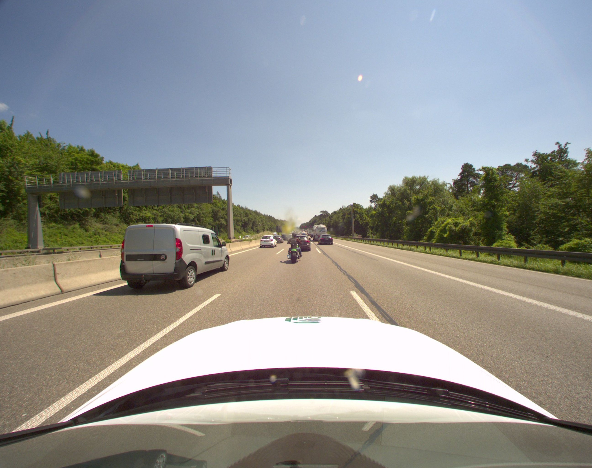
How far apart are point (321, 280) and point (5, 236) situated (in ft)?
129

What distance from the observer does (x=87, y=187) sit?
23359mm

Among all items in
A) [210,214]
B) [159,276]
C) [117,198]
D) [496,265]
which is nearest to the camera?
[159,276]

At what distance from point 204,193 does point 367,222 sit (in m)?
62.7

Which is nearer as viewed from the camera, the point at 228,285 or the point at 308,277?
the point at 228,285

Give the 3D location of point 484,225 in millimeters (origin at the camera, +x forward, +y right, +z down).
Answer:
(24842, 20636, -766)

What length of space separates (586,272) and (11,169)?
50.7m

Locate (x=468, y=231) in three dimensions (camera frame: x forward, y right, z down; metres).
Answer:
(25.60, 19.48, -0.14)

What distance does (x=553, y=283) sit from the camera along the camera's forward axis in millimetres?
6354

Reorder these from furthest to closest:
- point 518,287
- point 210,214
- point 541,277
1. point 210,214
2. point 541,277
3. point 518,287

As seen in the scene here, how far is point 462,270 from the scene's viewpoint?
863cm

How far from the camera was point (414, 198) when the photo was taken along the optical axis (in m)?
36.9

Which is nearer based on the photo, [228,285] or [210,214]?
[228,285]

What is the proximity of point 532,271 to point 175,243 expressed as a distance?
12223mm

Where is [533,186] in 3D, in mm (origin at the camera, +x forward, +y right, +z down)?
(26636, 28027, -5514)

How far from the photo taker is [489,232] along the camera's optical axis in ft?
79.5

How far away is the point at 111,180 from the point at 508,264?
32.7 m

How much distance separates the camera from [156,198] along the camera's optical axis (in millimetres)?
24481

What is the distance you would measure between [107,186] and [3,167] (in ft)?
53.2

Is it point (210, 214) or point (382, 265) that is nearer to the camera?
point (382, 265)

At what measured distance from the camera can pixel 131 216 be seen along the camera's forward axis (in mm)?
46084

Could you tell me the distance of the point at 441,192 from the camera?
4079 centimetres

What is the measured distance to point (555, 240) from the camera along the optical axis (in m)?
27.0
